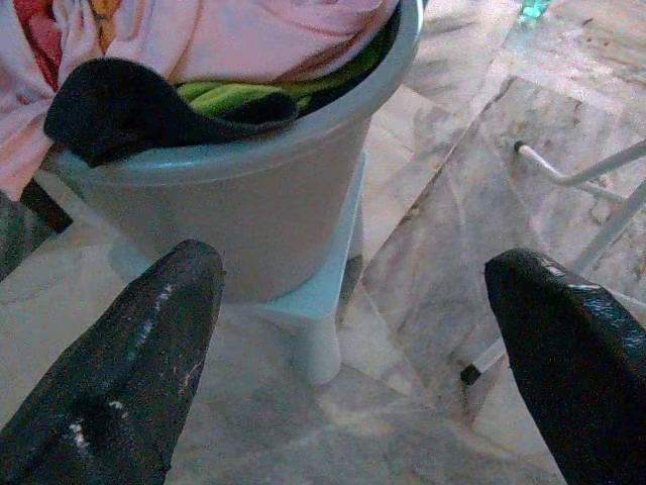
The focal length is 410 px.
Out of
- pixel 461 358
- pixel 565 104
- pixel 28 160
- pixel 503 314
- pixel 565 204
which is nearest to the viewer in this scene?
pixel 503 314

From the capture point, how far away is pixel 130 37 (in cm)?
20.1

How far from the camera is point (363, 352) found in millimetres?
713

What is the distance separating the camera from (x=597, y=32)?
3.851 ft

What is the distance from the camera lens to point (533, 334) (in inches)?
3.25

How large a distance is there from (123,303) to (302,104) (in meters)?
0.206

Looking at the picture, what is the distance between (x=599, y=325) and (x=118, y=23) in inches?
9.21

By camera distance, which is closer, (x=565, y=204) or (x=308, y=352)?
(x=308, y=352)

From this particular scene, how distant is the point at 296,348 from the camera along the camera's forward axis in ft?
2.121

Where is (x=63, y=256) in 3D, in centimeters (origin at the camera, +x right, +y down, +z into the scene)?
(-51.8, 3.2, 78.7)

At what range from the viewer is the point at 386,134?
0.951 m

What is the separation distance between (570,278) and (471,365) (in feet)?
2.235

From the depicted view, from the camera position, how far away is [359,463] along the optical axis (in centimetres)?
63.0

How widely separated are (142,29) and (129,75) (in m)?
0.051

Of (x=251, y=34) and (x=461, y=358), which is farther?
(x=461, y=358)

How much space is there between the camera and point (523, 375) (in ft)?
0.285

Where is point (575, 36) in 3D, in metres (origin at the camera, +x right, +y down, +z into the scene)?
(0.725, -0.589, 1.162)
